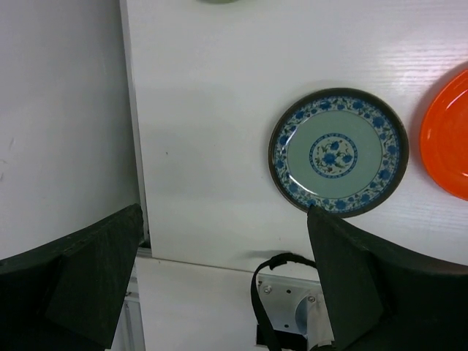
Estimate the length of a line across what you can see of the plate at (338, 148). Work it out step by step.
Real size ≈ 14.8 cm
Edges: (270, 140), (406, 162)
Size in pixels = √((406 - 270)² + (162 - 140)²) = 138 px
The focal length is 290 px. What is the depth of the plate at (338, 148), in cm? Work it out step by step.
Depth = focal length × real size / size in pixels = 290 × 14.8 / 138 = 31.1 cm
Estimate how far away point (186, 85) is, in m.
0.354
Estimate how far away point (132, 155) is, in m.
0.490
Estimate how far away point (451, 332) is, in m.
0.055
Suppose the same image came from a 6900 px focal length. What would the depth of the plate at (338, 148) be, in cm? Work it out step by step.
Depth = focal length × real size / size in pixels = 6900 × 14.8 / 138 = 740.0 cm
